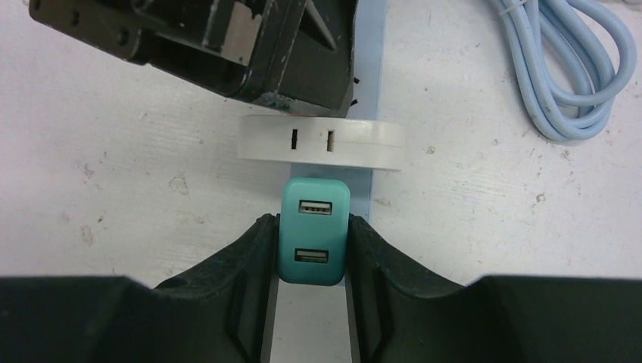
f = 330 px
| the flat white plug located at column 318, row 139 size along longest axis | 6.3cm |
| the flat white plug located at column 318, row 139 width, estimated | 1.8cm |
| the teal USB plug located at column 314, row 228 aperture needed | 2.6cm |
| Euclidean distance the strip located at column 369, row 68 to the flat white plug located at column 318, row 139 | 7.8cm |
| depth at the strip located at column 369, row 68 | 17.9cm |
